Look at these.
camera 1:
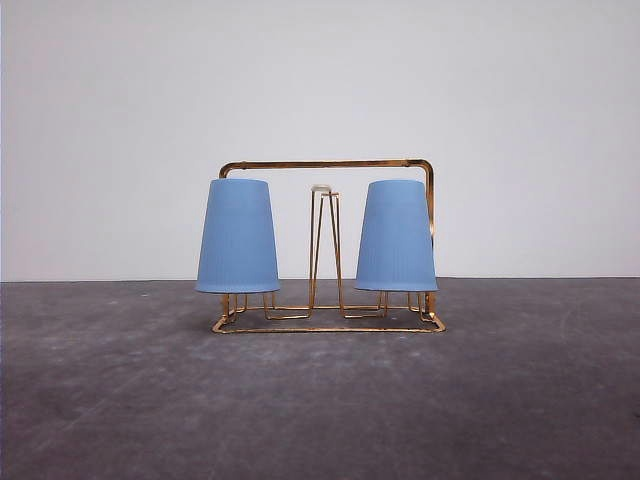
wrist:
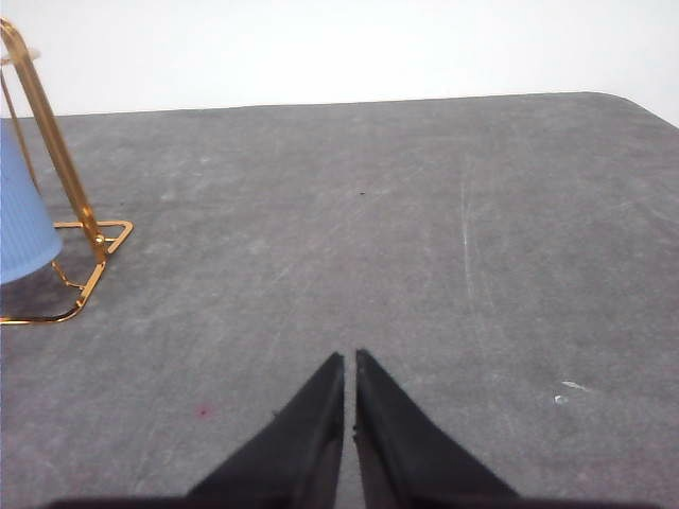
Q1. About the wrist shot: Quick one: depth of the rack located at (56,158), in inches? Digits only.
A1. 12.4

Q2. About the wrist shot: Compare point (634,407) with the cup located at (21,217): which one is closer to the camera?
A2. point (634,407)

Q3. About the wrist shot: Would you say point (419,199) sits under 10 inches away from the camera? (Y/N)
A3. N

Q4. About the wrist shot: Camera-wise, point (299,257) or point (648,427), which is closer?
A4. point (648,427)

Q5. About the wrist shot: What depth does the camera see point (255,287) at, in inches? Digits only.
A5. 13.2

